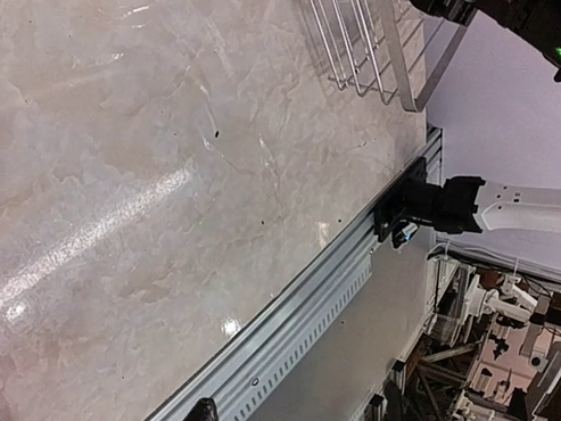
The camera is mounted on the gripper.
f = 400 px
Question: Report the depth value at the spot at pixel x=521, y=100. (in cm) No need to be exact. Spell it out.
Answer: Sixty-four centimetres.

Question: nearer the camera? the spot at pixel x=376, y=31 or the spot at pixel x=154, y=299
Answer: The spot at pixel x=154, y=299.

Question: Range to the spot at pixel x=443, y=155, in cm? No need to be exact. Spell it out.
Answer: Eighty-one centimetres.

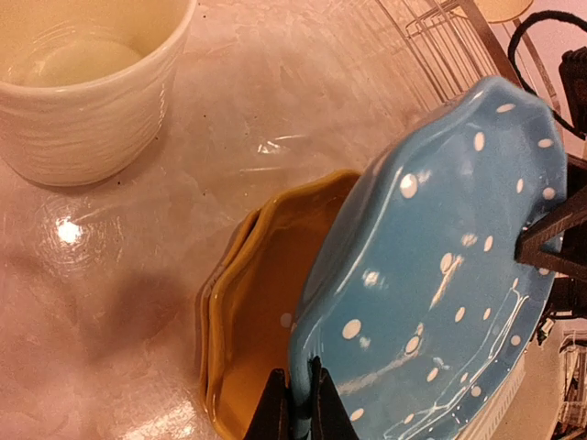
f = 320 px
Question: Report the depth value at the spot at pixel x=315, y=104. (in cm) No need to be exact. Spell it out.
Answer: Twenty-three centimetres.

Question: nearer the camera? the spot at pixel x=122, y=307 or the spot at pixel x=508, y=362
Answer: The spot at pixel x=122, y=307.

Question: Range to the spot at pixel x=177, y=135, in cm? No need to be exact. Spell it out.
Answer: Seventeen centimetres.

